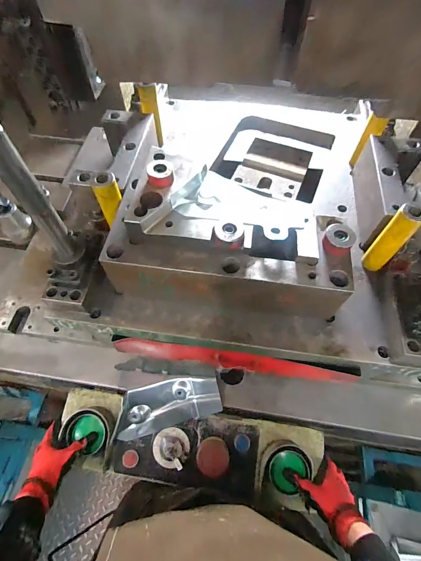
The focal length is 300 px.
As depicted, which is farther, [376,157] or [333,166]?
[333,166]

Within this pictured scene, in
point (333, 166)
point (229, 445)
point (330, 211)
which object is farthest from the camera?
point (333, 166)

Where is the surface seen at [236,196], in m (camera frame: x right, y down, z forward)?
(0.044, -0.146, 0.520)

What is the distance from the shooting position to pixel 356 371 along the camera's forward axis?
519 millimetres

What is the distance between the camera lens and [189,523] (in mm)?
298

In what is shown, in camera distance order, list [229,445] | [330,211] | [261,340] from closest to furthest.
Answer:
[261,340]
[229,445]
[330,211]

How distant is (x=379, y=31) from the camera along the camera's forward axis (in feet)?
0.54

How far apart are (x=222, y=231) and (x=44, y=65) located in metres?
0.34

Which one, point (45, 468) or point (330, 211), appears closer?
point (45, 468)

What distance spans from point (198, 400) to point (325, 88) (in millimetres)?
529

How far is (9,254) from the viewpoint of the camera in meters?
0.72

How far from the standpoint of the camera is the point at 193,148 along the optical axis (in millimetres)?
742

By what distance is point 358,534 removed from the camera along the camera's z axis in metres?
0.42

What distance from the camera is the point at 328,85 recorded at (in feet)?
0.62

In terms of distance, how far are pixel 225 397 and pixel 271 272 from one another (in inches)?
10.98

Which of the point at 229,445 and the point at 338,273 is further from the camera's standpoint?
the point at 229,445

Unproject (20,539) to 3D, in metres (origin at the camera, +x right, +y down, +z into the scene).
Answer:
(-0.244, 0.332, 0.386)

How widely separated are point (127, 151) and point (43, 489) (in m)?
0.60

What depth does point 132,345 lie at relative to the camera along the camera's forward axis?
1.813 ft

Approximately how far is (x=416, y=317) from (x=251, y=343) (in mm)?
250

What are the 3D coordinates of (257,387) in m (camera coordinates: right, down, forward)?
(0.090, 0.205, 0.577)

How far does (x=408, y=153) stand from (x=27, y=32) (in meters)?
0.66

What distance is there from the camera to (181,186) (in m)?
0.47
